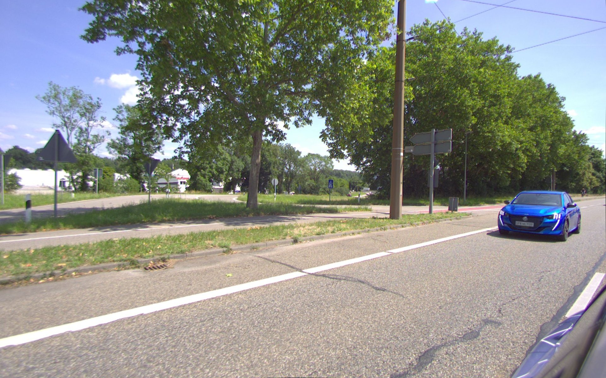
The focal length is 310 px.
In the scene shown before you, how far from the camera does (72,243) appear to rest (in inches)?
264

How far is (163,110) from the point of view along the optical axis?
13.9 meters

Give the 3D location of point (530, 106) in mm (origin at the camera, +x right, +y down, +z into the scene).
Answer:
(24624, -8046, 33289)

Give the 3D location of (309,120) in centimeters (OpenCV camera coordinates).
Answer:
(54, -316, 1586)

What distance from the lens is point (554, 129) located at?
43.0 metres

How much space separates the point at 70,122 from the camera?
45.3m

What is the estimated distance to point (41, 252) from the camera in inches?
235

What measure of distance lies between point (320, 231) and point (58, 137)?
354 inches

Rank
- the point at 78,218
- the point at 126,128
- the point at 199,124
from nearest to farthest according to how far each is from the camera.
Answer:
the point at 78,218 < the point at 126,128 < the point at 199,124

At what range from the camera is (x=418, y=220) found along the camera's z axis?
1285 cm

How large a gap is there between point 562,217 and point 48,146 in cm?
1590

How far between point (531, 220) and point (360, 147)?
24.2 metres

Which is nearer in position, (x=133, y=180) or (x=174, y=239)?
(x=174, y=239)

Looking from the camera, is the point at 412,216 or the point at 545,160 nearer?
the point at 412,216

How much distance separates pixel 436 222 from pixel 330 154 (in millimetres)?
6877

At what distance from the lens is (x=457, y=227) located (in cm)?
1155

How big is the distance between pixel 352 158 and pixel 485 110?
12695 millimetres

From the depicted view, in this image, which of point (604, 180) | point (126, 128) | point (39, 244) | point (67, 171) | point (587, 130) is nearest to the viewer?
point (39, 244)

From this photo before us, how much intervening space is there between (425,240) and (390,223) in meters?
2.97

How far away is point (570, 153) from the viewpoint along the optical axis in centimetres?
4642

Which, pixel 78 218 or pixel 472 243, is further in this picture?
pixel 78 218

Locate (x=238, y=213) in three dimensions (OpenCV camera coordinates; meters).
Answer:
(-2.56, 1.12, 13.18)

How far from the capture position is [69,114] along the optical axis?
4485cm
